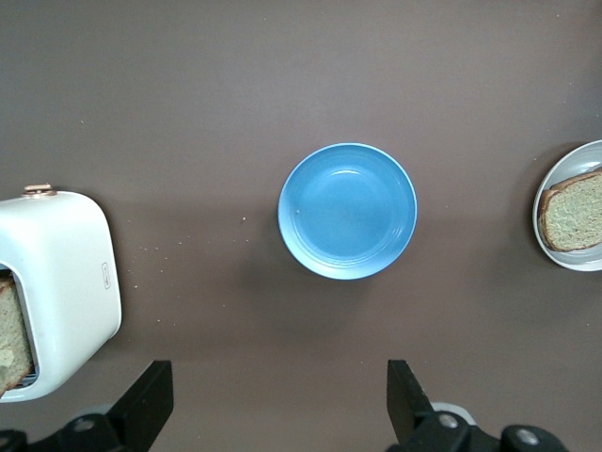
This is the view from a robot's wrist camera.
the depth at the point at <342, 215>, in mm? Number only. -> 536
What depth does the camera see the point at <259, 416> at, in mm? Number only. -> 617
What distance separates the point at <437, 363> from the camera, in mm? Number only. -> 607
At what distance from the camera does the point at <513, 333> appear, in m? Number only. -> 0.599
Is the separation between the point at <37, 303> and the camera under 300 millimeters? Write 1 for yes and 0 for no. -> 0
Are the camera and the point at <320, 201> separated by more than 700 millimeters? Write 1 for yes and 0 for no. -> 0
